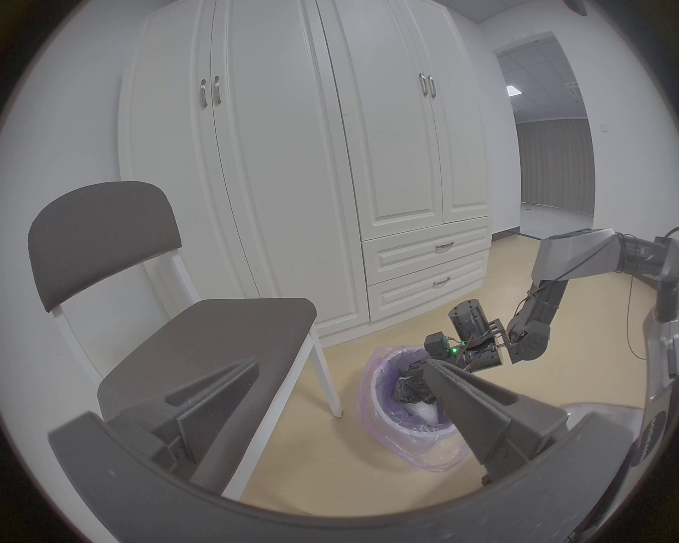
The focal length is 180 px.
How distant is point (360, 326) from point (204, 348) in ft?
2.134

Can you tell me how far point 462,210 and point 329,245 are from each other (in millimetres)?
652

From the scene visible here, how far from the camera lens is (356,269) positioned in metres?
0.687

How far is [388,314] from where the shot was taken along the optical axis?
810mm

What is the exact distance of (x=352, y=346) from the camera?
2.559 feet

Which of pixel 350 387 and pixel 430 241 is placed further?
pixel 430 241

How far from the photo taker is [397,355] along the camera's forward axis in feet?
1.362

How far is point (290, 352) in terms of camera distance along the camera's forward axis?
0.770 ft

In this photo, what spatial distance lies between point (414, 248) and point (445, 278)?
0.281m

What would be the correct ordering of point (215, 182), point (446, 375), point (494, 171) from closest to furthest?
point (446, 375) < point (215, 182) < point (494, 171)

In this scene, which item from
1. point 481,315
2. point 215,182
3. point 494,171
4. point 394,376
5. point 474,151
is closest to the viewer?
point 481,315

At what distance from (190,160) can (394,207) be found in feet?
2.321

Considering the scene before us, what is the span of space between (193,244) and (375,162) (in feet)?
2.194

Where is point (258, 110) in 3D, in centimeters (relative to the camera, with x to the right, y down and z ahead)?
(-24.3, -49.1, 41.3)

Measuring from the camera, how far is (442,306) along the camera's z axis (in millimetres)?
904

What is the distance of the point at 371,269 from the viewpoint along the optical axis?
0.702m

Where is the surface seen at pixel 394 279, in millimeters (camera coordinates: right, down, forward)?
(235, 29, 747)

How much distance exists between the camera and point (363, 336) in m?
0.824

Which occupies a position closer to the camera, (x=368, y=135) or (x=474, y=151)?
(x=368, y=135)

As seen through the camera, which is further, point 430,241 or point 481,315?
point 430,241

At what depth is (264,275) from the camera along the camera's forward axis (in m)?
0.603

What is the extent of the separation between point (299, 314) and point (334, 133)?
1.815 feet

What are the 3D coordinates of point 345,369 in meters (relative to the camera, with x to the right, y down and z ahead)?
(0.027, 0.383, 0.672)
